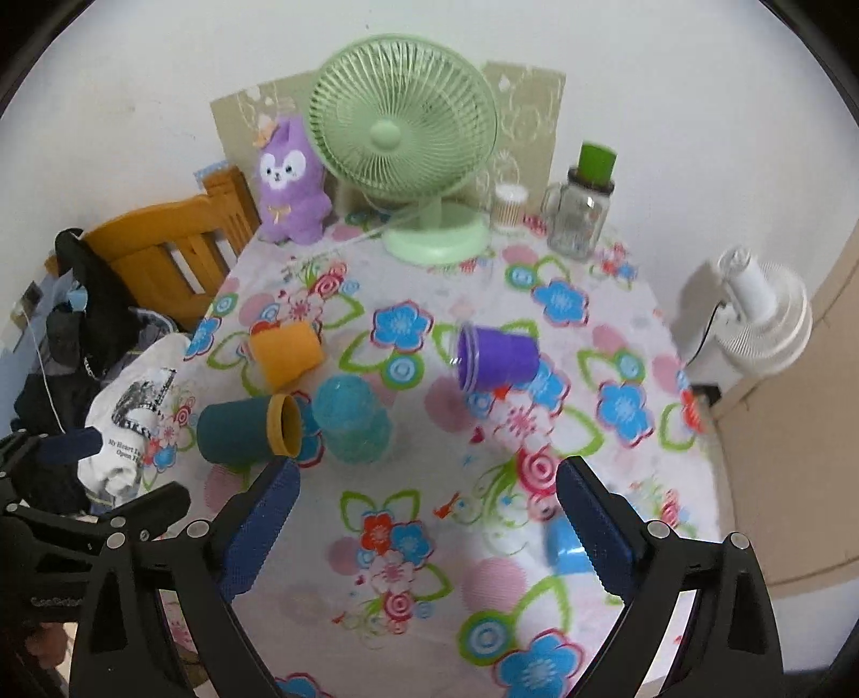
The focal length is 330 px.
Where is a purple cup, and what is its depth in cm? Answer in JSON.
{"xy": [493, 360], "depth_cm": 30.5}
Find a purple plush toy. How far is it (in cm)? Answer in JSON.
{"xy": [293, 202], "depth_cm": 45.6}
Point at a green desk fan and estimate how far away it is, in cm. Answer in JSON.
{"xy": [401, 115], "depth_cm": 25.3}
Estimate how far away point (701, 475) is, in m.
0.28
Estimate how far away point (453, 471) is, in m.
0.31
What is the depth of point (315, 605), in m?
0.23
